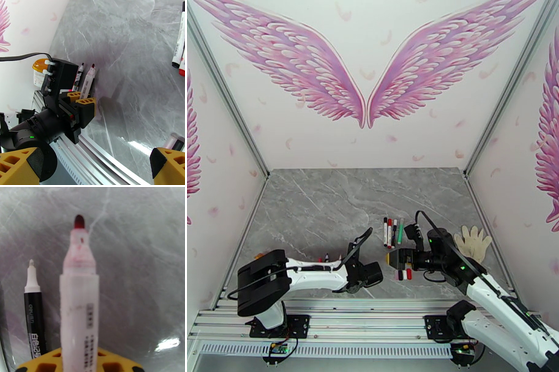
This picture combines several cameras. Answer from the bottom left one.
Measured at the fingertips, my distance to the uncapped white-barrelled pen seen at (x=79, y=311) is 5.7 centimeters.
